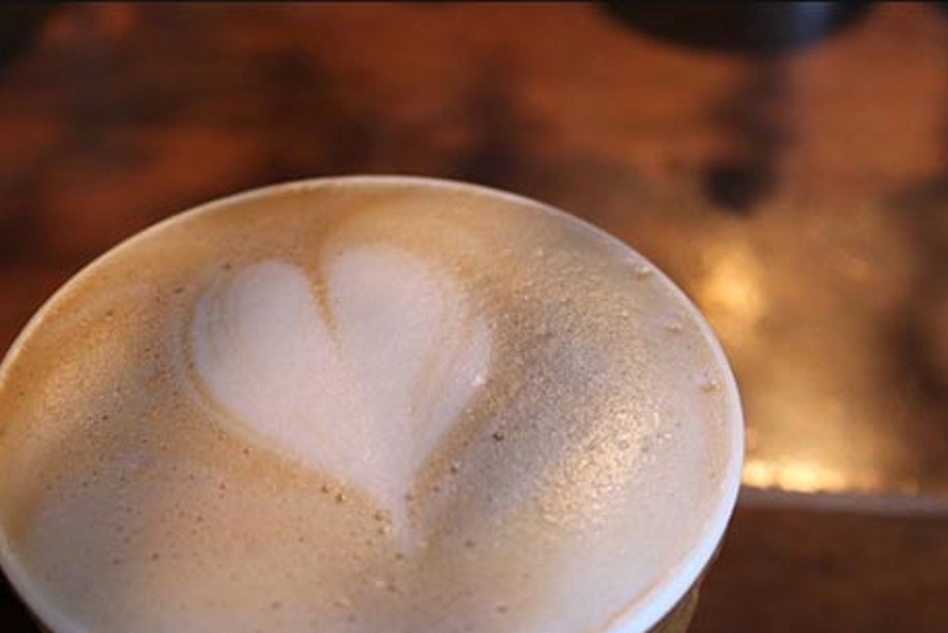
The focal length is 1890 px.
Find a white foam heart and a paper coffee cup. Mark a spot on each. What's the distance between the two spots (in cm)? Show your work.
White foam heart: pixel (345, 364), depth ≈ 23.7 cm
Paper coffee cup: pixel (492, 507), depth ≈ 22.4 cm
Offset in the image plane ≈ 2.5 cm
Depth offset = 23.7 − 22.4 = 1.3 cm
Distance = √(offset in the image plane² + depth offset²) = √(2.5² + 1.3²) = 2.8 cm
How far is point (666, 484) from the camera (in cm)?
22.6
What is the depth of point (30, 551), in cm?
22.2
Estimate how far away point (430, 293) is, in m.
0.25
